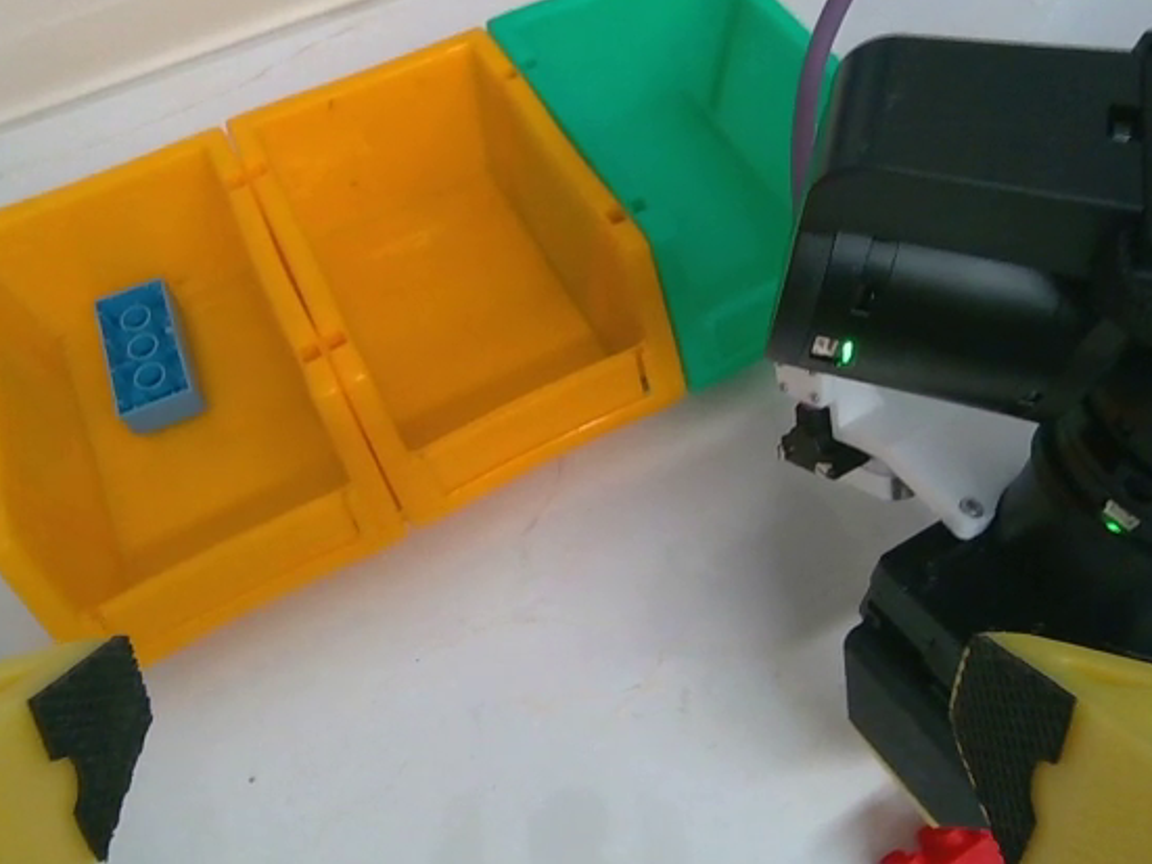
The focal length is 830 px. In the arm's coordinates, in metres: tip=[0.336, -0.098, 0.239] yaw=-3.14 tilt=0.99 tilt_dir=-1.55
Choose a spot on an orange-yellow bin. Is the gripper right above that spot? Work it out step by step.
Orange-yellow bin: at (475, 279)
Where the gripper would land: (561, 800)
Offset right in the image ≈ -0.036 m
Offset up in the image ≈ 0.218 m
Image right, in the arm's axes = (cos(yaw), sin(yaw)) = (cos(-3.14), sin(-3.14)) = (-1.000, -0.002)
Image up, in the arm's axes = (-sin(yaw), cos(yaw)) = (0.002, -1.000)
Move = offset right * image right + offset up * image up = -0.036 * (-1.000, -0.002) + 0.218 * (0.002, -1.000) = (0.036, -0.218) m
New position = tip + move = (0.336, -0.098) + (0.036, -0.218) = (0.372, -0.316) m
Distance to move = sqrt(0.036^2 + (-0.218)^2) = 0.221 m
Lined up (within 0.02 m)? 0.221 >= 0.02, so no
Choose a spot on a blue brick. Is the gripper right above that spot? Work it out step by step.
Blue brick: at (155, 385)
Where the gripper would land: (561, 800)
Offset right in the image ≈ -0.165 m
Offset up in the image ≈ 0.151 m
Image right, in the arm's axes = (cos(yaw), sin(yaw)) = (cos(-3.14), sin(-3.14)) = (-1.000, -0.002)
Image up, in the arm's axes = (-sin(yaw), cos(yaw)) = (0.002, -1.000)
Move = offset right * image right + offset up * image up = -0.165 * (-1.000, -0.002) + 0.151 * (0.002, -1.000) = (0.165, -0.151) m
New position = tip + move = (0.336, -0.098) + (0.165, -0.151) = (0.501, -0.249) m
Distance to move = sqrt(0.165^2 + (-0.151)^2) = 0.224 m
Lined up (within 0.02 m)? 0.224 >= 0.02, so no
